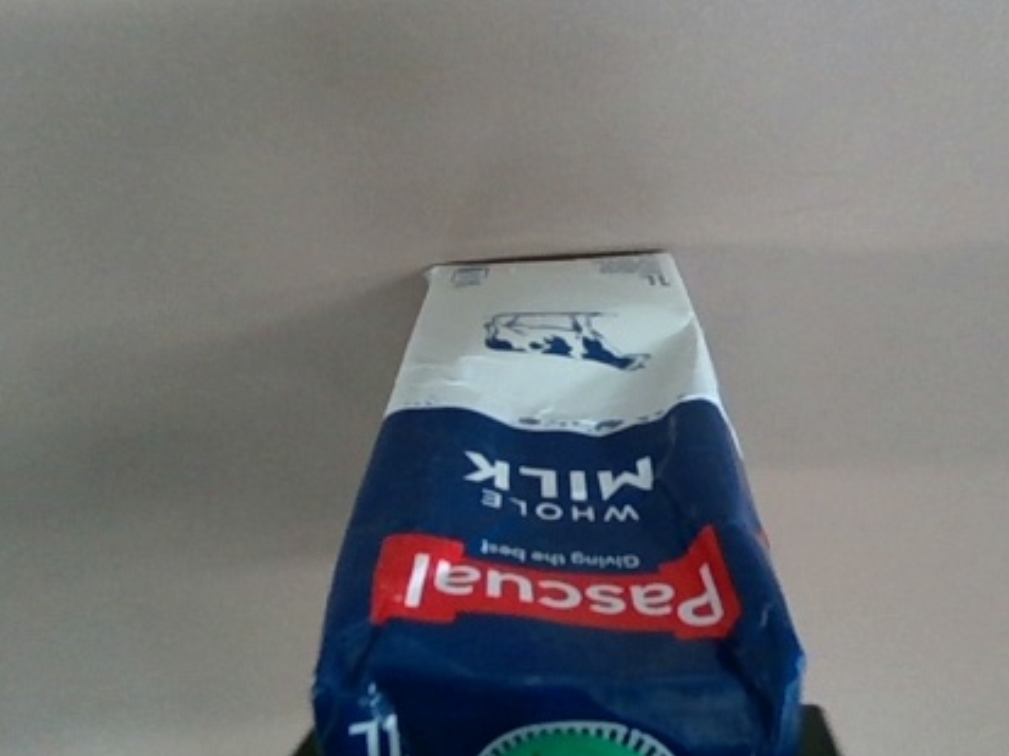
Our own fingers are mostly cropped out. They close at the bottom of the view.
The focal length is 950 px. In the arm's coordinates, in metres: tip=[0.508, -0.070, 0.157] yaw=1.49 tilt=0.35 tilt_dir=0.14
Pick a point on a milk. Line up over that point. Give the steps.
Milk: at (559, 567)
Going straight down, the gripper lands at: (556, 375)
Error right in the picture ~ -0.001 m
Error up in the picture ~ 0.035 m (measured parallel to the ground, though from here the point appears below the landing spot)
Picture right, in the arm's axes = (cos(yaw), sin(yaw)) = (cos(1.49), sin(1.49)) = (0.081, 0.997)
Picture up, in the arm's axes = (-sin(yaw), cos(yaw)) = (-0.997, 0.081)
Move = error right * picture right + error up * picture up = -0.001 * (0.081, 0.997) + 0.035 * (-0.997, 0.081) = (-0.035, 0.002) m
Target = tip + move = (0.508, -0.070) + (-0.035, 0.002) = (0.473, -0.068) m
Length of the move = sqrt((-0.035)**2 + 0.002**2) = 0.035 m
Lined up to begin with (within 0.02 m)? 0.035 >= 0.02, so no
